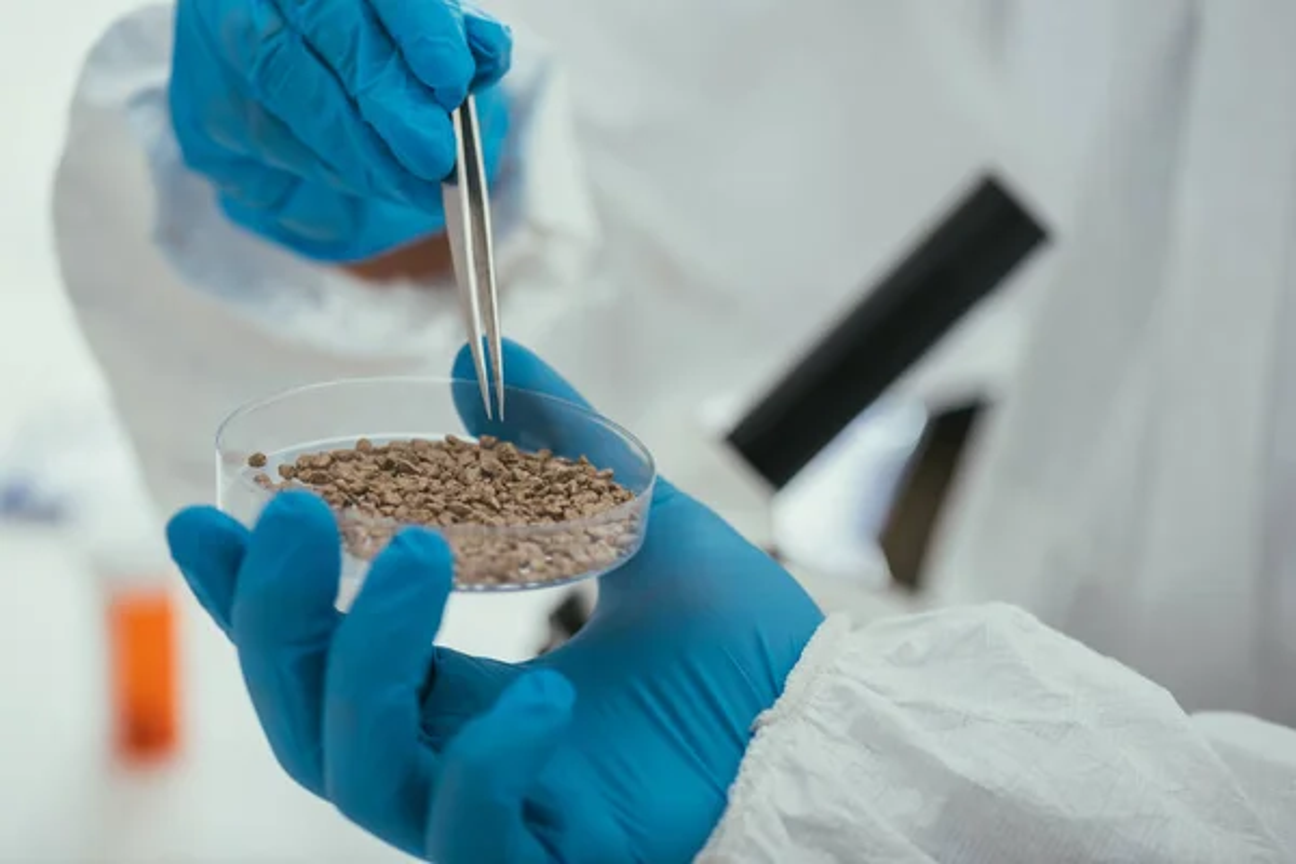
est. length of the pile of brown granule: 8 cm
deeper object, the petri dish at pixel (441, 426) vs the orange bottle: the orange bottle
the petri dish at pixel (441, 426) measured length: 10 cm
